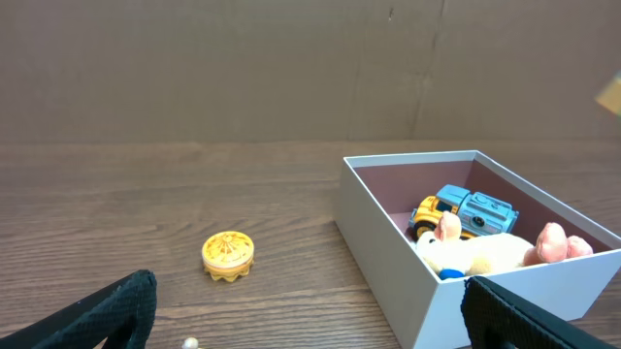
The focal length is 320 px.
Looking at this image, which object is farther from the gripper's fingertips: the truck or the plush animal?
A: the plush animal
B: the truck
B
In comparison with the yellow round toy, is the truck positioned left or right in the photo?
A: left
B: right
B
